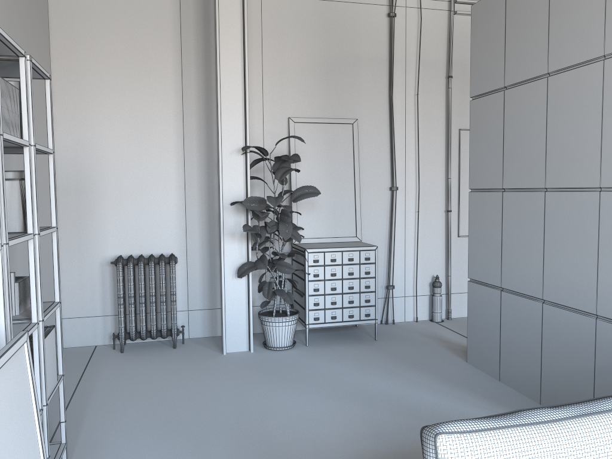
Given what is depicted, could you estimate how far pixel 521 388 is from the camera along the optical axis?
418cm

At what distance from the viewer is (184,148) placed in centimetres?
572

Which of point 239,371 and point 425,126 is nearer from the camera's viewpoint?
point 239,371

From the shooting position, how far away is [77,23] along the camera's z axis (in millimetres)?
5380

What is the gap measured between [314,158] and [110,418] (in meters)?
3.44

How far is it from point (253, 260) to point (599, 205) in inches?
143

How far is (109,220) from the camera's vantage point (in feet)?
18.3

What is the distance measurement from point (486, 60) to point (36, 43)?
13.0 feet

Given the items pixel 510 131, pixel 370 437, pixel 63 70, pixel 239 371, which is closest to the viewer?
pixel 370 437

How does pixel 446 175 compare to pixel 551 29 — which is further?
pixel 446 175

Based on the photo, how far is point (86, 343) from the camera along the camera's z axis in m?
5.61

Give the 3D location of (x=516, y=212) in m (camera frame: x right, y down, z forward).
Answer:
(1.66, -0.13, 4.18)

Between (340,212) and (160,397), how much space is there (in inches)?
114

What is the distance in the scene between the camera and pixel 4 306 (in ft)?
6.59

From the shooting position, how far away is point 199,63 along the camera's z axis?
5703 millimetres

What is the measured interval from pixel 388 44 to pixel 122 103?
3.08m

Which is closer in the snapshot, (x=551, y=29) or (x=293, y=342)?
(x=551, y=29)

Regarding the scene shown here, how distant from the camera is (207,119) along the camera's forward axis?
5.76 meters

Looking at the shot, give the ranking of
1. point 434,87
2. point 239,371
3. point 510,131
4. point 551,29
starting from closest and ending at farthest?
point 551,29, point 510,131, point 239,371, point 434,87

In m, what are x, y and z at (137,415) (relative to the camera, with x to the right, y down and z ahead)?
(-1.22, 1.35, 3.85)

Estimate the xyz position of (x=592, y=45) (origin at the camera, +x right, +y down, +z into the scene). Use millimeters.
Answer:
(1832, -1178, 3387)

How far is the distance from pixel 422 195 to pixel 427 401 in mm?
3007

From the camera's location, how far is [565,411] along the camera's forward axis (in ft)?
5.53
